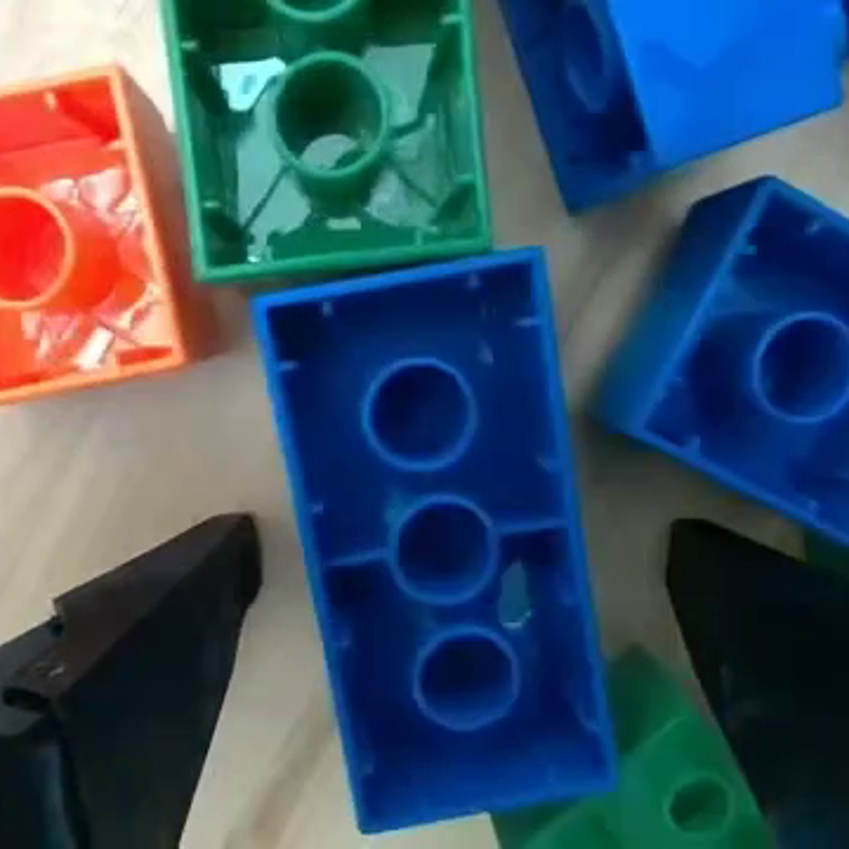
Where's the orange block at (3, 237) relative to the claw, left or right?
[A] right [B] left
Answer: B
left or right to line up w/ the green block at (321, 130)?
[A] left [B] right
Answer: A
What is the current distance between the fingertips and the long blue block at (437, 543)?
[A] 2.7 cm [B] 4.4 cm
Answer: A
